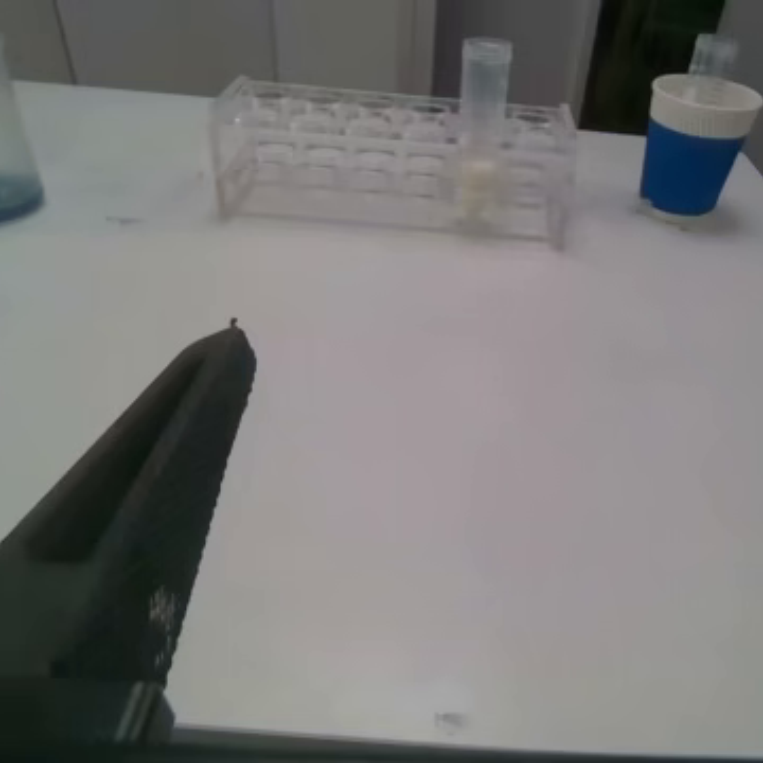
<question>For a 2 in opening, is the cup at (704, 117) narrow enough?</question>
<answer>No.</answer>
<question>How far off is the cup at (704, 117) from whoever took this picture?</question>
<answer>18.2 in.</answer>
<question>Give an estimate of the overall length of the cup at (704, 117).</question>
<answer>3.7 in.</answer>
